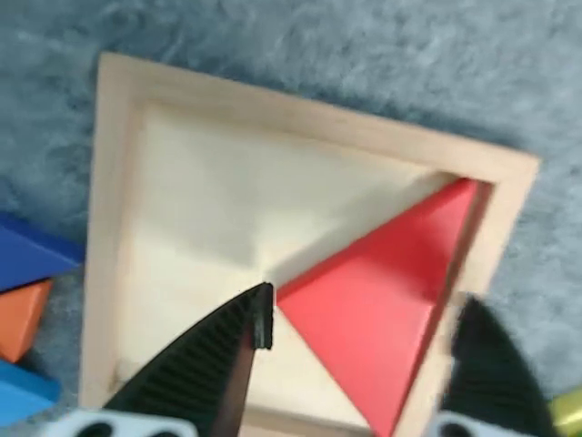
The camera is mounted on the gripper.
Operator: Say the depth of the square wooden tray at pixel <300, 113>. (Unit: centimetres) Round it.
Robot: 11 centimetres
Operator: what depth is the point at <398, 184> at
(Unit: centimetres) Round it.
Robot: 12 centimetres
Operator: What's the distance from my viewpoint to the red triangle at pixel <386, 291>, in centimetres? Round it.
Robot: 13 centimetres
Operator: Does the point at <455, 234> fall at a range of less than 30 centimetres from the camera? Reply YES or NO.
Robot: YES
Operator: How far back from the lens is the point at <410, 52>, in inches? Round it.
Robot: 4 inches
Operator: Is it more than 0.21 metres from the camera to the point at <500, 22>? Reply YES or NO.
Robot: NO
